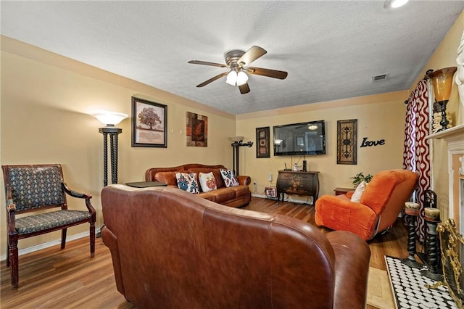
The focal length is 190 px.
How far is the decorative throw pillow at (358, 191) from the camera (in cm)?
268.7
